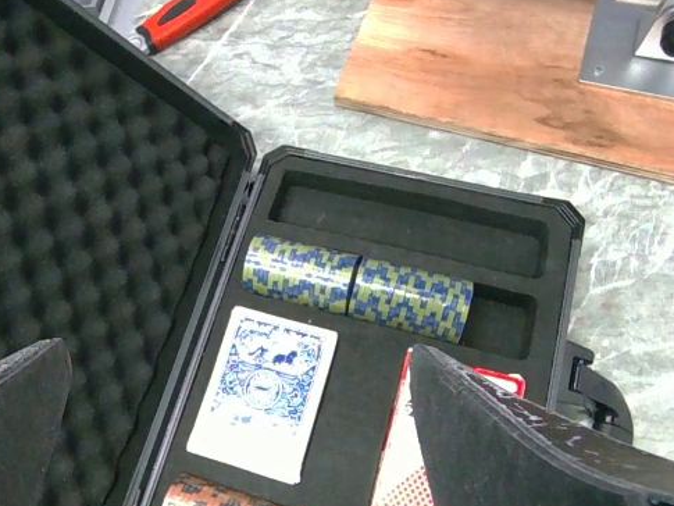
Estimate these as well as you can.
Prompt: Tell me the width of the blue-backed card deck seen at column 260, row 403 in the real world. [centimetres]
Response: about 6.5 cm

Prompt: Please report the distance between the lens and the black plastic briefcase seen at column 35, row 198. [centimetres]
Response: about 34.0 cm

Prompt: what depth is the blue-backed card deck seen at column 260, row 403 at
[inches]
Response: about 13.6 in

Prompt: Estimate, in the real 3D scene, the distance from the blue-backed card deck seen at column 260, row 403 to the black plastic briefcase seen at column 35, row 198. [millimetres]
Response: about 174 mm

